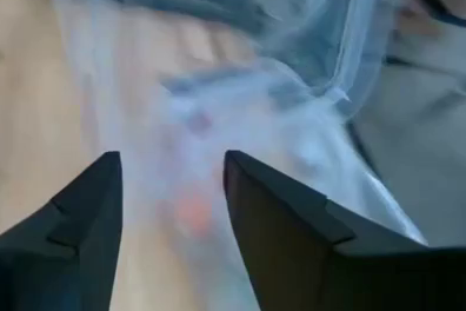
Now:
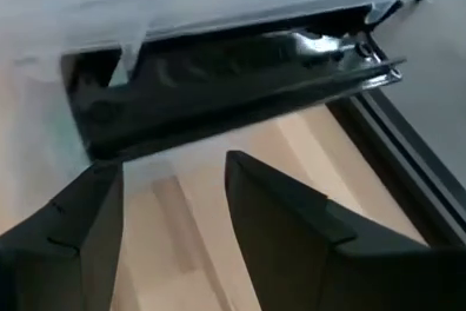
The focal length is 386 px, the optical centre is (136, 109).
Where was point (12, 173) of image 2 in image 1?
[166, 268]
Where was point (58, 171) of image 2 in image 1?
[186, 270]
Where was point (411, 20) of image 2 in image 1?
[432, 125]
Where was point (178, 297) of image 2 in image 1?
out of view
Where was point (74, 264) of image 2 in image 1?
on the gripper
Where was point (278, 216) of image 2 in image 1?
on the gripper
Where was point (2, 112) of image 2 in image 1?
[161, 229]
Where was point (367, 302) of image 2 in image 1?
on the gripper
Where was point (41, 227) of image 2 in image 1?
on the gripper
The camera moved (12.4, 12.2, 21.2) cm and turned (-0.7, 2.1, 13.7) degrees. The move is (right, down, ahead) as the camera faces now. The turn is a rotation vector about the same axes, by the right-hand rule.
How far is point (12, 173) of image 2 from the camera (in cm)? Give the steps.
In image 1: (166, 268)
Lens distortion: small
With the camera's turn undone = (166, 268) rotated by (0.7, -2.1, -13.7) degrees = (188, 252)
Disparity in x = 188 - 12 = 176 px
Pixels from centre = 188 - 136 = 52 px
Depth = (focal length * move right - pixels from centre * move ahead) / disparity = (386 * 12.4 - 52 * 21.2) / 176 = (4786.4 - 1102.4) / 176 = 3684 / 176 = 20.9 cm
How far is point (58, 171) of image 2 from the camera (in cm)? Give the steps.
In image 1: (186, 270)
Lens distortion: small
With the camera's turn undone = (186, 270) rotated by (0.7, -2.1, -13.7) degrees = (207, 249)
Disparity in x = 207 - 58 = 149 px
Pixels from centre = 207 - 136 = 71 px
Depth = (focal length * move right - pixels from centre * move ahead) / disparity = (386 * 12.4 - 71 * 21.2) / 149 = (4786.4 - 1505.2) / 149 = 3281.2 / 149 = 22.0 cm
